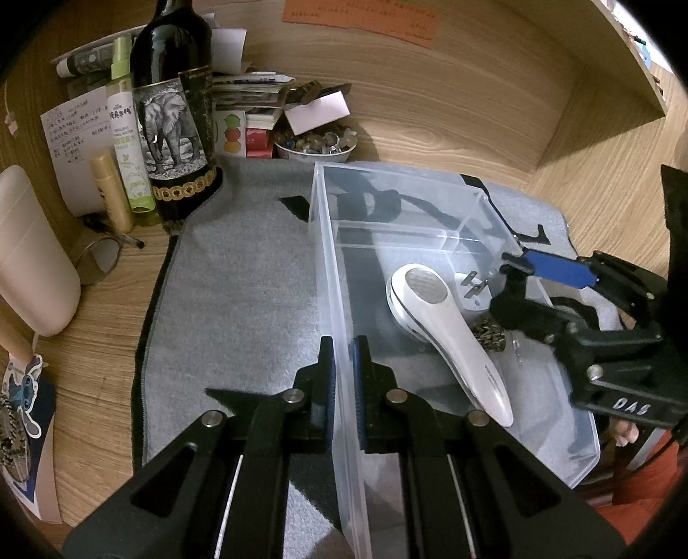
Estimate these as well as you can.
Operator: How far from the camera would you say the spot at (566, 232) is?
Robot: 35.9 centimeters.
Operator: In the actual world, the spot at (164, 193) is how far from the spot at (119, 254)?
Robot: 9.6 centimeters.
Operator: The spot at (137, 167) — depth?
Robot: 18.4 centimeters.
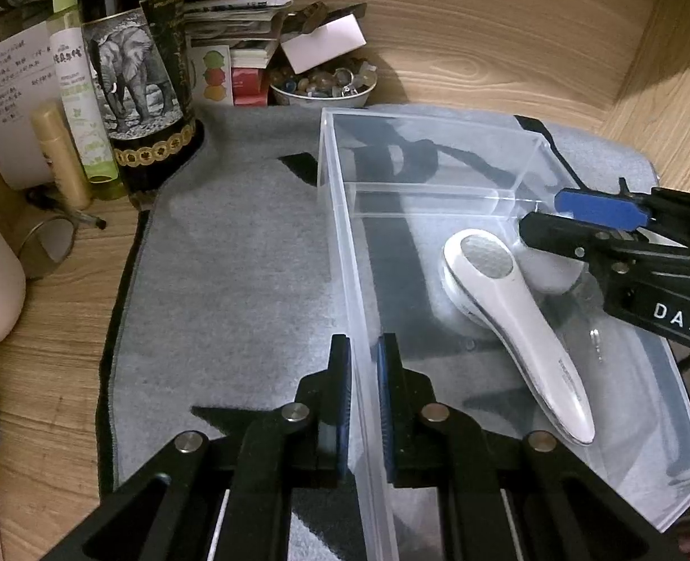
Operator: How far from the camera would you say the spot at (333, 434) is?
Robot: 7.6 centimeters.
Operator: In the actual world, the spot at (628, 417) is how far from the spot at (258, 457)?
Robot: 24.2 centimeters.
Operator: The spot at (258, 457) — depth?
Robot: 6.5 centimeters.
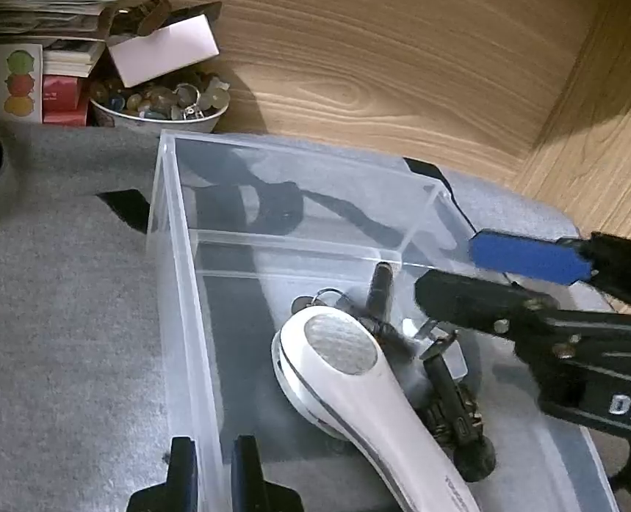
Operator: How far from the camera would you say the spot at (338, 152) is?
Robot: 41.9 centimeters.
Operator: In the actual world, the spot at (139, 386) is how far from the spot at (516, 169)?
Robot: 55.7 centimeters.
Operator: The spot at (135, 1) — depth?
Robot: 31.2 centimeters.
